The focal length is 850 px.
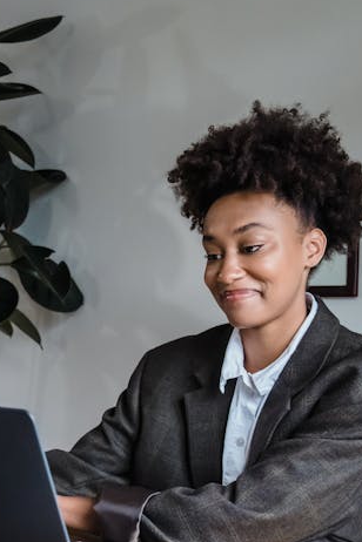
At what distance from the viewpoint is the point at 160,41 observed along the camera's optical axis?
115 inches

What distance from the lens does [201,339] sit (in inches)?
71.2

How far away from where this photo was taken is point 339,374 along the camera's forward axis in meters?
1.48

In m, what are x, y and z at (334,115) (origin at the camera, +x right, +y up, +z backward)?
(0.43, 0.43, -2.47)

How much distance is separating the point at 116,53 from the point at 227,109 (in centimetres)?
57

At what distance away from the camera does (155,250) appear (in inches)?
113

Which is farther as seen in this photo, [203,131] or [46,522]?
[203,131]

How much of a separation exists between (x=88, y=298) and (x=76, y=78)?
0.81 metres

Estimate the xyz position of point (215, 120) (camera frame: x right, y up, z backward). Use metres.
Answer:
(0.11, 0.47, -2.75)

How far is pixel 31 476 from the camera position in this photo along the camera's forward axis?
75cm

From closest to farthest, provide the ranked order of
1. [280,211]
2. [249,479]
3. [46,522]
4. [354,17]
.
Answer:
[46,522] < [249,479] < [280,211] < [354,17]

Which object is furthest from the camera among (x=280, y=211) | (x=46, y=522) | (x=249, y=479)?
(x=280, y=211)

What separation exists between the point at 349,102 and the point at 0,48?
1.61m

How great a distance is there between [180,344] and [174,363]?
0.06 meters

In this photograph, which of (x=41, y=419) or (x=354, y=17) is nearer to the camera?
(x=354, y=17)

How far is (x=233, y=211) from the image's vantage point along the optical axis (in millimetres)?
1628

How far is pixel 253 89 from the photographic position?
105 inches

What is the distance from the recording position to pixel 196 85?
111 inches

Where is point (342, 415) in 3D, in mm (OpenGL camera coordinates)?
(265, -239, -1387)

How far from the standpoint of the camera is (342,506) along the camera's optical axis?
52.1 inches

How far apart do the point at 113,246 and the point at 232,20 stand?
83 cm

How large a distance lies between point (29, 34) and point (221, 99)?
0.67 meters

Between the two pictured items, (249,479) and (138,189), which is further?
(138,189)
